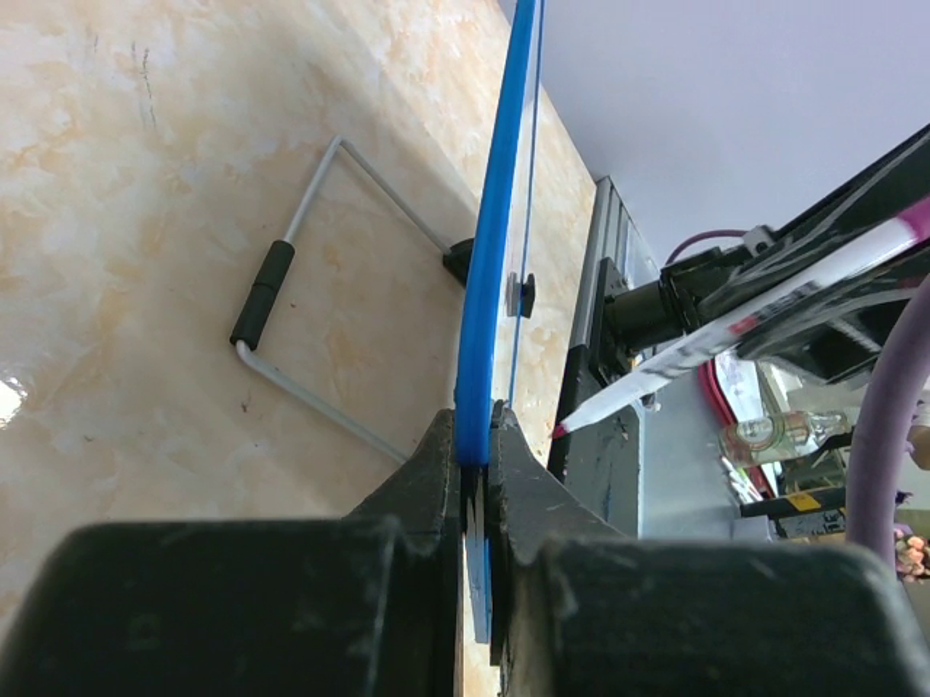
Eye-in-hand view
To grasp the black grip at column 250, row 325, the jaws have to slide left.
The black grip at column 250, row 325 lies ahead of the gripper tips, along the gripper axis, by 6.7 centimeters.
